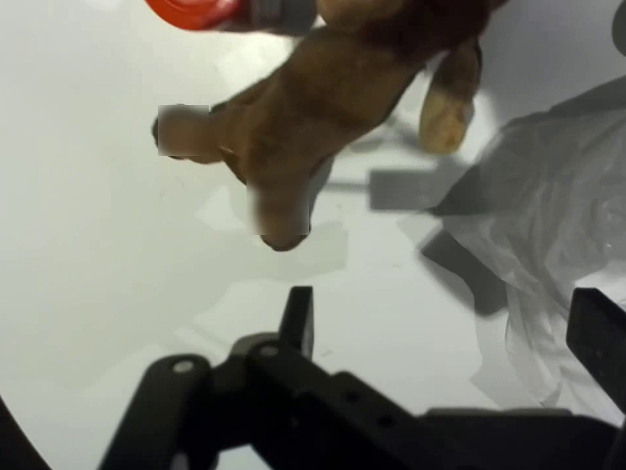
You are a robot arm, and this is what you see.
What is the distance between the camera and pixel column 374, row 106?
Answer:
25.5 cm
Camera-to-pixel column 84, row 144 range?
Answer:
34.2 cm
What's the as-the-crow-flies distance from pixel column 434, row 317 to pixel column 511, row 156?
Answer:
14.1 cm
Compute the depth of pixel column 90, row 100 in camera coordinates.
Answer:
32.8 cm
